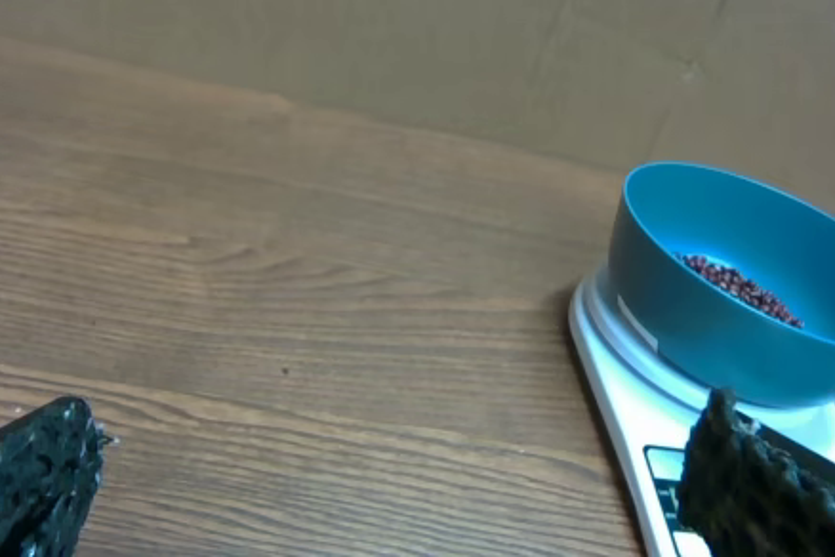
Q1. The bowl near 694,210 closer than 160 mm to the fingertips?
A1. no

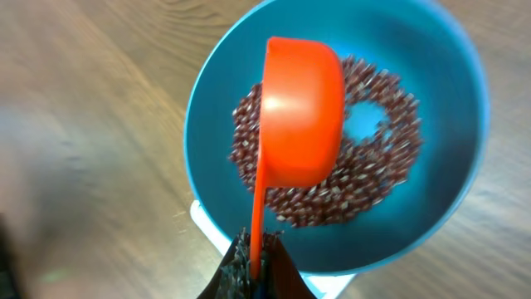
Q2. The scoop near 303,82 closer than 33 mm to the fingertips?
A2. no

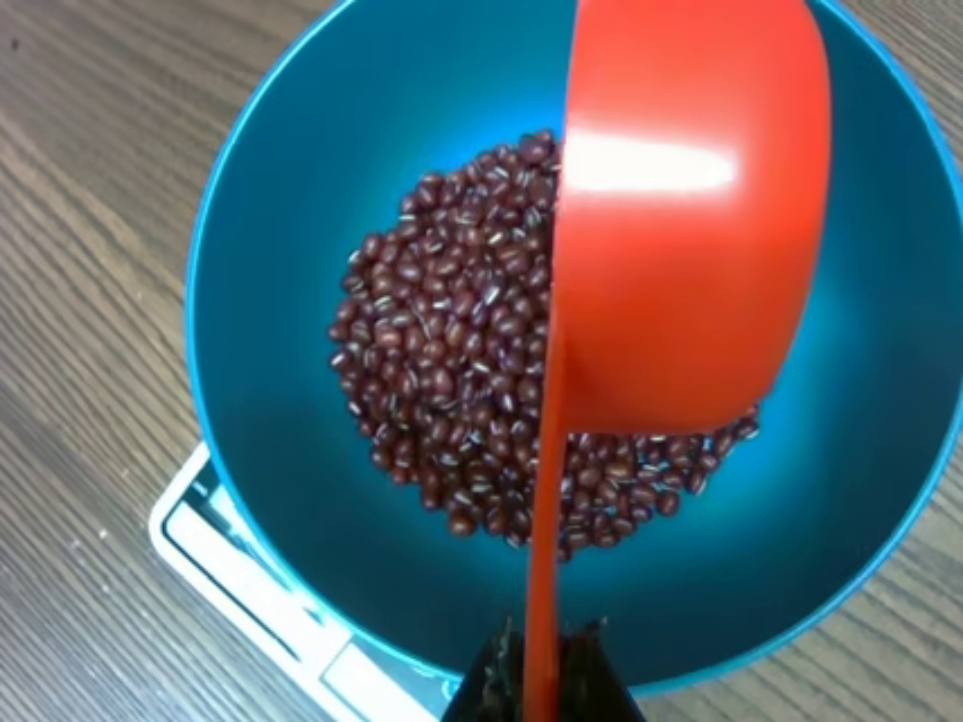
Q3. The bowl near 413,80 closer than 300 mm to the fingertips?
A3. yes

